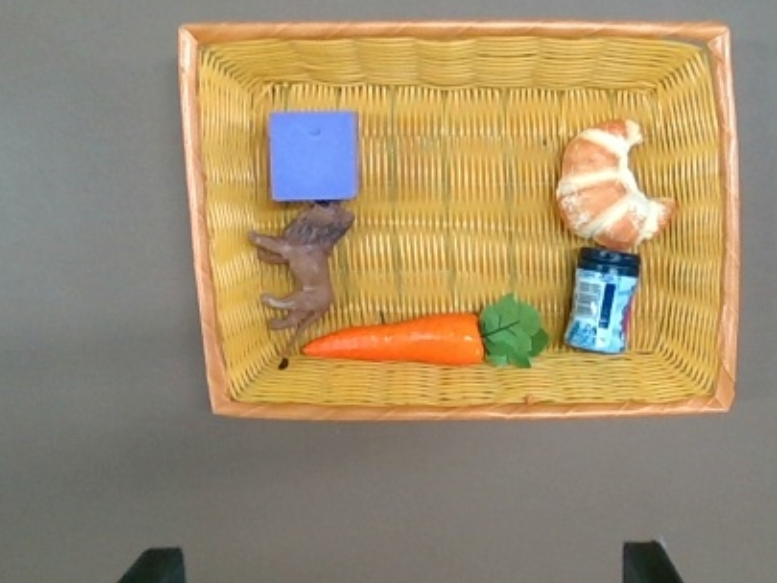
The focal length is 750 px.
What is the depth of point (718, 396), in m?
0.561
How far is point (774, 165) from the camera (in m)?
0.601
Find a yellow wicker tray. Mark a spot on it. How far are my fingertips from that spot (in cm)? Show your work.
Where the fingertips would meet: at (408, 555), depth ≈ 16.4 cm
Yellow wicker tray: at (206, 206), depth ≈ 53.2 cm
Forward = object depth - fingertip depth = 53.2 - 16.4 = 36.8 cm
Right of the fingertips ≈ -16.9 cm
Down from the fingertips ≈ -11.6 cm
Distance = sqrt(forward^2 + right^2 + down^2) = sqrt(36.8^2 + (-16.9)^2 + (-11.6)^2) = 42.1 cm
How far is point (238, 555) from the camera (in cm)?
62.3
